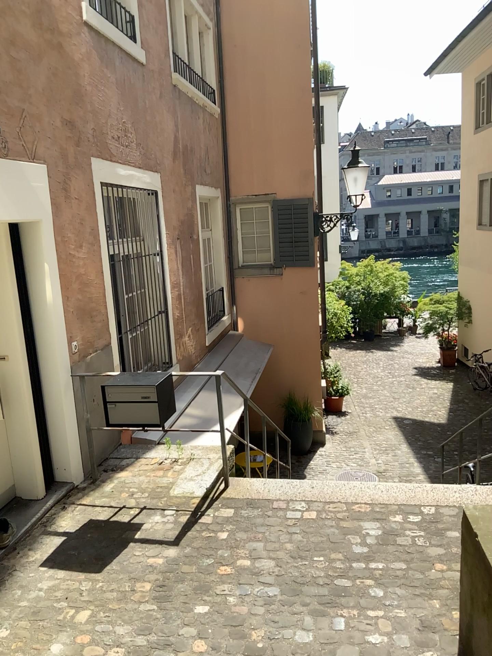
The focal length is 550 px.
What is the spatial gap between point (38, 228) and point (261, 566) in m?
2.60

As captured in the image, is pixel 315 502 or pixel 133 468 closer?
pixel 315 502

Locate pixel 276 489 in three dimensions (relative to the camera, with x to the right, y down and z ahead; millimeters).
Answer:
(221, 1212, 4043)

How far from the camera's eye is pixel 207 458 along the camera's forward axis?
4.58m

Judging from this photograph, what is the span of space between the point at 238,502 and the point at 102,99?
140 inches

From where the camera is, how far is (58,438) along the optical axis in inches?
166

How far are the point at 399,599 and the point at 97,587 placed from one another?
5.35 ft

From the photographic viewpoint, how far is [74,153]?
4.32 m

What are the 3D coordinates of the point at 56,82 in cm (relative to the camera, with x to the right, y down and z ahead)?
(-143, -183, 410)

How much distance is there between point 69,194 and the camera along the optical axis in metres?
4.27

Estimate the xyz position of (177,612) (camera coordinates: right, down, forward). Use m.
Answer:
(-0.36, 1.46, 2.79)

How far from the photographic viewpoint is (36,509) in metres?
3.78

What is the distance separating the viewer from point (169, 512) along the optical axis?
376 cm

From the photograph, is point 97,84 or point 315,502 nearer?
point 315,502

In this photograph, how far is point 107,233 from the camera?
16.1 feet

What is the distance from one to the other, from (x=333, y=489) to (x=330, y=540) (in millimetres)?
637

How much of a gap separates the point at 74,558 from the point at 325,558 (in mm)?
1508

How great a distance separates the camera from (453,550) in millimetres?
3182

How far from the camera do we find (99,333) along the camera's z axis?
4.81 meters

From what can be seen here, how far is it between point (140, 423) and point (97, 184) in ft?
7.11
